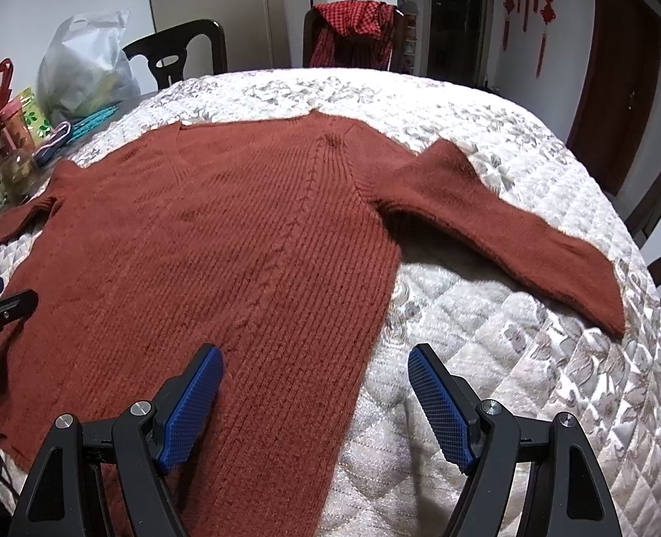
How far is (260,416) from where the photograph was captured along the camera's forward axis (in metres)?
0.108

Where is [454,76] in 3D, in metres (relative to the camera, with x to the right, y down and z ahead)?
(1.475, -2.215, 2.637)

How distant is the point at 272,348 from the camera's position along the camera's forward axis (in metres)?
0.129

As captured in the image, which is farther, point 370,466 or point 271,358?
point 271,358

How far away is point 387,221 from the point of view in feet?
0.587

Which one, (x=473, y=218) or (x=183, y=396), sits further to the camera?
(x=473, y=218)

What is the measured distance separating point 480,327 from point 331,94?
0.385m

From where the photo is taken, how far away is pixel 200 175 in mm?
229

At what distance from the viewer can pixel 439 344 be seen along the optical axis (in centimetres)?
13.8

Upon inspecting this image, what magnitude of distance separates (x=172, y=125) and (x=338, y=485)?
16.23 inches

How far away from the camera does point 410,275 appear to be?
0.166 meters

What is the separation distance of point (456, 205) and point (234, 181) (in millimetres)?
171

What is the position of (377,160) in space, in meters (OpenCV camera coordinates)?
(0.039, -0.088, 0.225)

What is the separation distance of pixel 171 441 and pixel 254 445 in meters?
0.050

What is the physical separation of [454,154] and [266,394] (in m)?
0.199

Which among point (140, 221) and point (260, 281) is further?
point (140, 221)

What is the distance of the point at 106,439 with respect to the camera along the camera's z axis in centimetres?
5.1

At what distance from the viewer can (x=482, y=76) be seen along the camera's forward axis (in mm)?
2496

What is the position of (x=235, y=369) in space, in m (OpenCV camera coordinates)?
(-0.042, 0.046, 0.122)

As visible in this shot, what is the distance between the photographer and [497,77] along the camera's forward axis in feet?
7.585

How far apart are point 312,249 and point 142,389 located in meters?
0.120

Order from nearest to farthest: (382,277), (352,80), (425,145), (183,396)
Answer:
(183,396), (382,277), (425,145), (352,80)

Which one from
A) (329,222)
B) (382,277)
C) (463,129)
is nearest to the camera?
(382,277)
